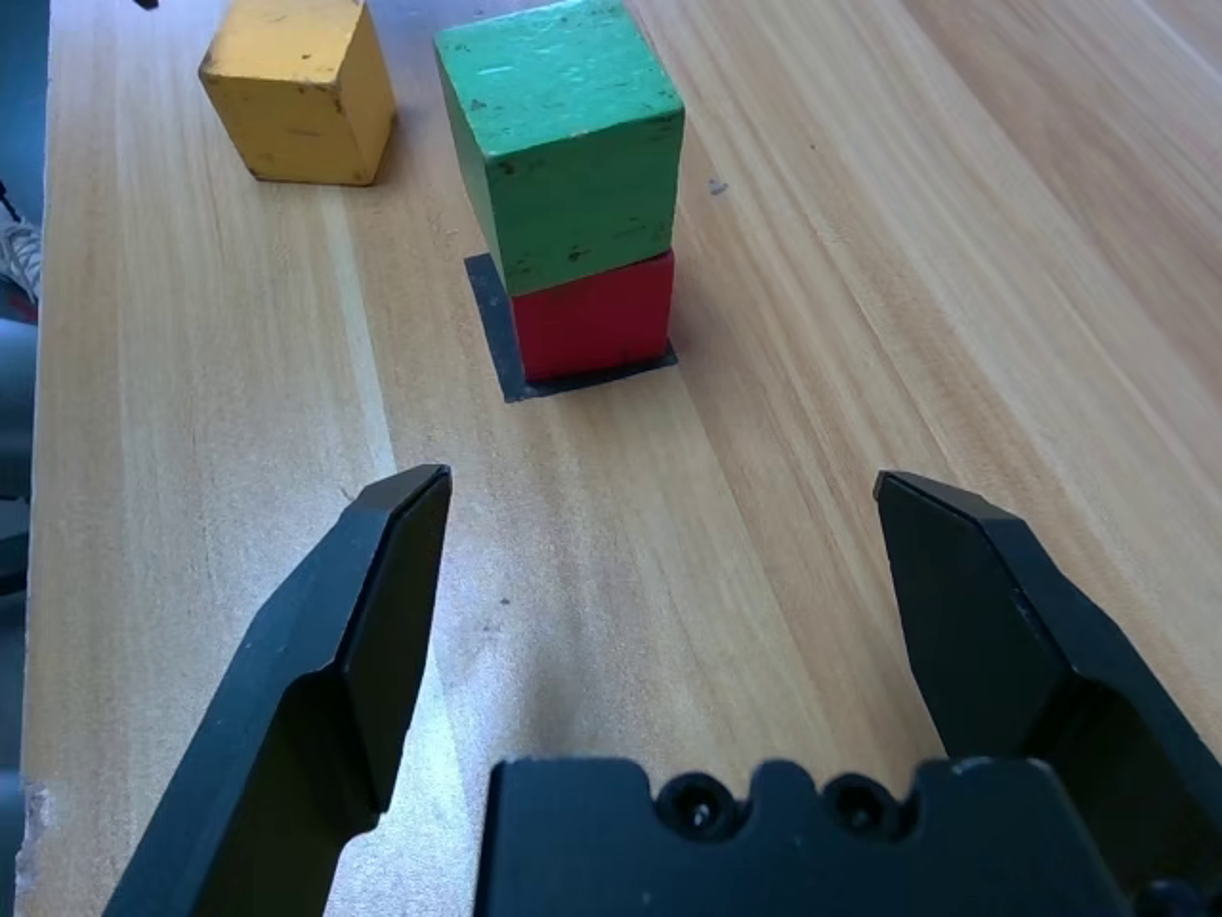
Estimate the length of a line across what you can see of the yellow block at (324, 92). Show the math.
Physical size: about 5.8 cm
Edge pixels: (207, 92), (392, 92)
Size in the image = 392 - 207 = 185 px
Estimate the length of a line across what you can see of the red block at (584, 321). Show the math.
Physical size: about 4.0 cm
Edge pixels: (518, 336), (669, 303)
Size in the image = sqrt((669 - 518)^2 + (336 - 303)^2) = 155 px
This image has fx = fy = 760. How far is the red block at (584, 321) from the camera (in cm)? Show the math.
Distance from the camera = focal length * physical size / size in the image = 760 * 4.0 / 155 = 19.6 cm
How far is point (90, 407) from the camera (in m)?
0.208
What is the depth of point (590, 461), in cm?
19.9
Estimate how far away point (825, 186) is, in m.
0.245
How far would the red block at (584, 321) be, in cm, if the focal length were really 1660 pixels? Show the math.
Distance from the camera = focal length * physical size / size in the image = 1660 * 4.0 / 155 = 42.8 cm
